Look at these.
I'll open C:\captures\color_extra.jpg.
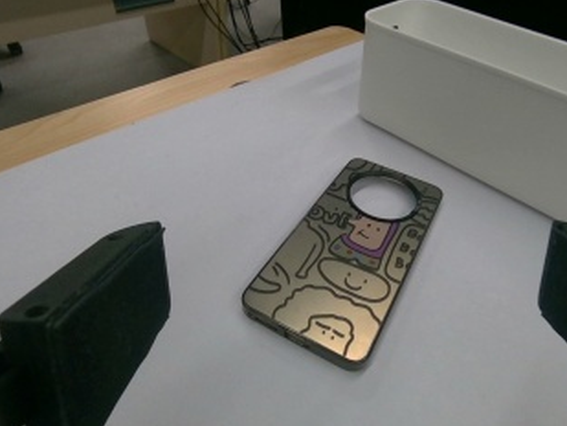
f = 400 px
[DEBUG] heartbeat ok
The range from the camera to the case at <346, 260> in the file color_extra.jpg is 24.5 cm.
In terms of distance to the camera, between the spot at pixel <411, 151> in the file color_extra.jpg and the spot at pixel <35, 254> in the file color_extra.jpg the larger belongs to the spot at pixel <411, 151> in the file color_extra.jpg.
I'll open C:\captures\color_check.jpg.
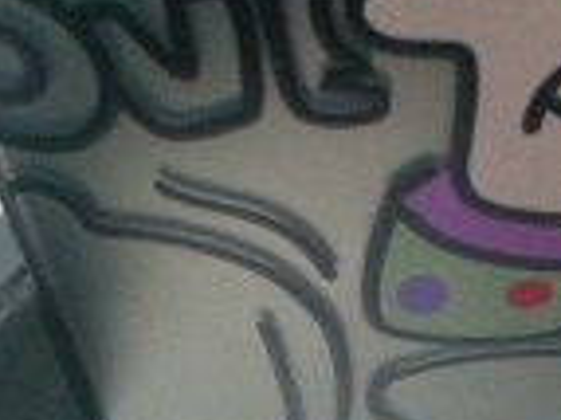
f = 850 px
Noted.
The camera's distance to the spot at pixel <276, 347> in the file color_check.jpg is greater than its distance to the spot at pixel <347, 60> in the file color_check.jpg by 2.3 cm.
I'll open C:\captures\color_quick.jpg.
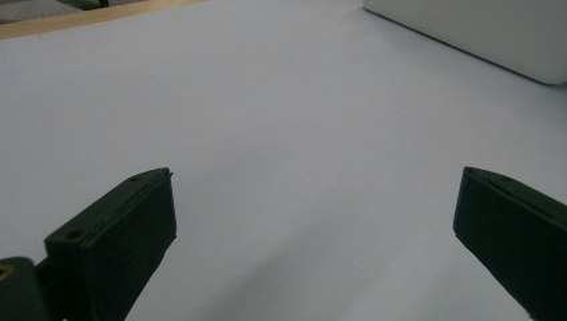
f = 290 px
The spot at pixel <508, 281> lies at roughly 7.4 cm from the camera.
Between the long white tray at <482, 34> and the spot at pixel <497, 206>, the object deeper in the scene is the long white tray at <482, 34>.
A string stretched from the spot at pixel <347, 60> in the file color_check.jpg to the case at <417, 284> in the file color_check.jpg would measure 2.1 cm.
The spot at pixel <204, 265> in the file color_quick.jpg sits 14.8 cm from the camera.
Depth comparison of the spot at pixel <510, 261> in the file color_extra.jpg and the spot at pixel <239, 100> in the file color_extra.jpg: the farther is the spot at pixel <239, 100> in the file color_extra.jpg.
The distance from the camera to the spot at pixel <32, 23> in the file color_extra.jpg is 120.8 cm.
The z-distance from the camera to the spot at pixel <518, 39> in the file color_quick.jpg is 29.9 cm.
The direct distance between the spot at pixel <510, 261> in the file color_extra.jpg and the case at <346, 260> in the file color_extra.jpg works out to 11.7 cm.
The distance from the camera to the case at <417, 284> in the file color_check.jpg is 6.3 cm.
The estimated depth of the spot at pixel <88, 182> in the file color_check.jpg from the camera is 5.9 cm.
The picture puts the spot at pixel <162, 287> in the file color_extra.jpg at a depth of 8.7 cm.
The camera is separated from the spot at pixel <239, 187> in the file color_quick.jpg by 18.4 cm.
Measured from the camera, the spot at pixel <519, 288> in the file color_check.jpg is 6.2 cm away.
